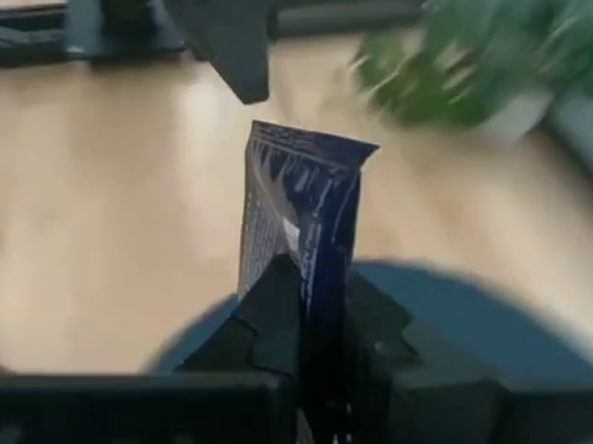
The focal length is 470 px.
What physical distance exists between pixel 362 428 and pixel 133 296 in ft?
0.93

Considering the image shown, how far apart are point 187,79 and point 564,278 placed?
0.36m

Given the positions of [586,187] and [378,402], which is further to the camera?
[586,187]

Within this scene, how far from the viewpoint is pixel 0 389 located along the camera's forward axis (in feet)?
0.11

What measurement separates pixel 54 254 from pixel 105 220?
0.143 feet

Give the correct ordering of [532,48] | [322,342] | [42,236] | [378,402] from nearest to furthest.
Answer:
[378,402]
[322,342]
[42,236]
[532,48]

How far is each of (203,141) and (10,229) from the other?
167mm

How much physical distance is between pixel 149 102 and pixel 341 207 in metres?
0.39

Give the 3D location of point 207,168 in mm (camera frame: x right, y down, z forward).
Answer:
(-75, -45, 391)

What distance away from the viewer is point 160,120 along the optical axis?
0.41m

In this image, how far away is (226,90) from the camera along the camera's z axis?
44.5 centimetres

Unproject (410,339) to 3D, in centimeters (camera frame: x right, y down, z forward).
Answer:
(1.7, 1.7, 7.3)

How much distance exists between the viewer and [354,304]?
3.32 inches

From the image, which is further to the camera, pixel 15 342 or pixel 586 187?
pixel 586 187

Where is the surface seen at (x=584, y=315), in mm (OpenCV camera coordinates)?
(206, 66, 361)

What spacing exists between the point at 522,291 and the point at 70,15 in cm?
47.1

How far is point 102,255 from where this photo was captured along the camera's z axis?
1.099ft

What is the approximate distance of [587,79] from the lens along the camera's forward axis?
0.36m

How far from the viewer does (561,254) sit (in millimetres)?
389

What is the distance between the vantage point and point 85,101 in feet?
1.36

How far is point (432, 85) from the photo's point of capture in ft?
1.31

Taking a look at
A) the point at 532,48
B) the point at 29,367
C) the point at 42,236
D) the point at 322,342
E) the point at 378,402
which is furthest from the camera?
the point at 532,48
